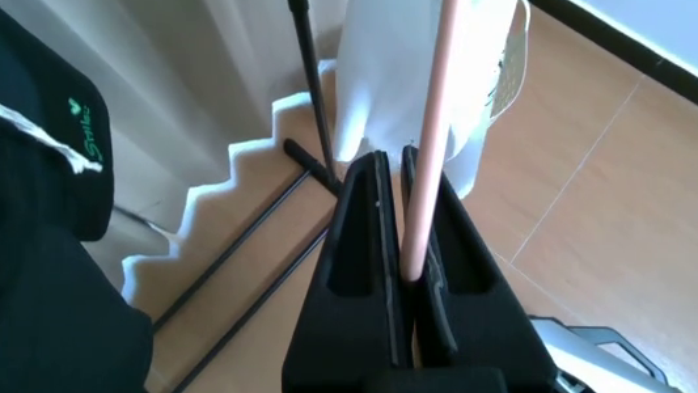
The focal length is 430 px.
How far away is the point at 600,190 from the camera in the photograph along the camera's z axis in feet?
4.058

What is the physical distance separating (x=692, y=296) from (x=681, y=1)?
818mm

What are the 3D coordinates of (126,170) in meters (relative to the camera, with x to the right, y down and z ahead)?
(-0.468, -0.055, 0.904)

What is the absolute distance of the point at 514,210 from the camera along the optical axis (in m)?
1.237

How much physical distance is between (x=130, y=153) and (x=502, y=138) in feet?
3.393

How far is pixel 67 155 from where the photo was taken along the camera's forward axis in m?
0.436

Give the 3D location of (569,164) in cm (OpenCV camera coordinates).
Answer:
(67.5, -9.9, 126.9)

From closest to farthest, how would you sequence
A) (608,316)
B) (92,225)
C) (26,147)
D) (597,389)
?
(26,147) < (92,225) < (597,389) < (608,316)

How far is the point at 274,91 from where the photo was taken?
123.6cm

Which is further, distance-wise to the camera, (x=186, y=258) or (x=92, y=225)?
(x=186, y=258)

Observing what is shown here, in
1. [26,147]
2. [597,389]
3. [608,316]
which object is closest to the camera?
[26,147]

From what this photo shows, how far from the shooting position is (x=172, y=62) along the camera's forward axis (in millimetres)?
849

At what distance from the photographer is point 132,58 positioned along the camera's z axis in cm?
74.2

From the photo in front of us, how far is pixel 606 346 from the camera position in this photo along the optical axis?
88.7 centimetres

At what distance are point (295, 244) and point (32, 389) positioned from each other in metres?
0.899

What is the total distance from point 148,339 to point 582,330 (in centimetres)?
83.4

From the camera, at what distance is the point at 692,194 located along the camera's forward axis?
121.3cm

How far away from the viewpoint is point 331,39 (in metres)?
1.259

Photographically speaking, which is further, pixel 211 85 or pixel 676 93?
pixel 676 93

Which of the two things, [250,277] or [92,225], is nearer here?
[92,225]

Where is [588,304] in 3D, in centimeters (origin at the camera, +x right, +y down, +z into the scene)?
(65.5, 29.4, 113.8)

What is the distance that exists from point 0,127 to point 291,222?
92.8 cm

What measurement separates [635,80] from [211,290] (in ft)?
4.864
